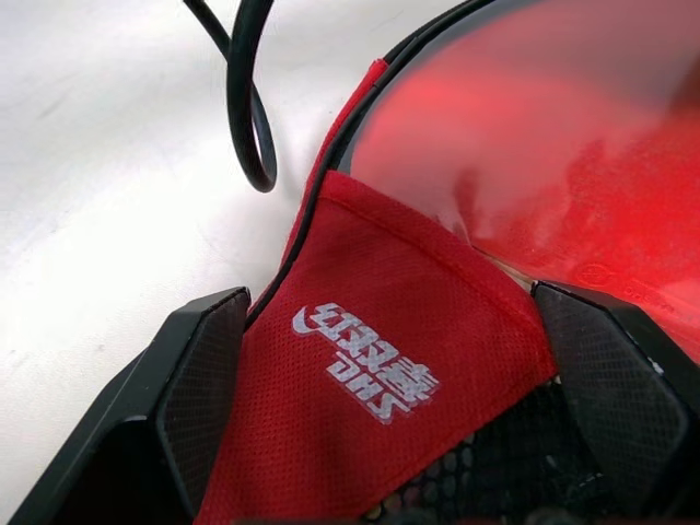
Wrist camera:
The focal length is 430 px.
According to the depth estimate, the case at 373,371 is 9.6cm from the camera.
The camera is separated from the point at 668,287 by 10.3cm.
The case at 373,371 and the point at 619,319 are 4.9cm apart.
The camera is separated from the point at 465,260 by 10.0cm.
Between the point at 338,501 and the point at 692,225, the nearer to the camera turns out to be the point at 338,501.
